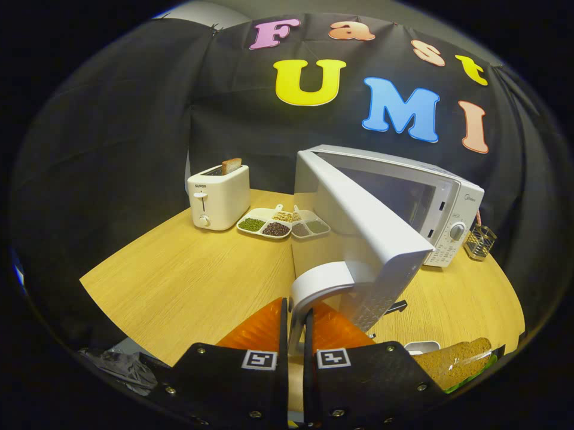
the point at 198,200 distance to camera: 46.7 cm
camera depth of the white microwave at 445,203: 30.9 cm
the wooden table at 188,280 z-depth: 32.7 cm
estimated depth of the white toaster at 219,197: 46.7 cm
